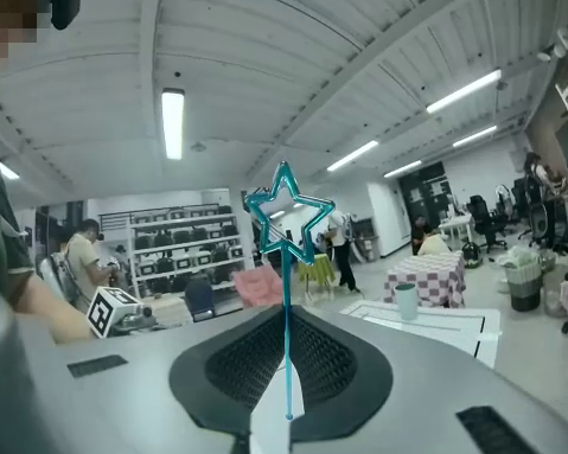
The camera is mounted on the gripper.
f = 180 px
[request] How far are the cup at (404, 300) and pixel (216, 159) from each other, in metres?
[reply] 3.515 m.
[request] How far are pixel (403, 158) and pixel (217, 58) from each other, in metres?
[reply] 5.145 m.
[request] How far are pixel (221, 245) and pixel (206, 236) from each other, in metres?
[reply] 0.330 m.
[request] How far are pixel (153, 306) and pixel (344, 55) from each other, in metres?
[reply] 3.357 m.
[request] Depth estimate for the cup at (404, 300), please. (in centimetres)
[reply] 51.5 cm.
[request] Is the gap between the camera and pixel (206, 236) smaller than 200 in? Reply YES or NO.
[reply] YES.
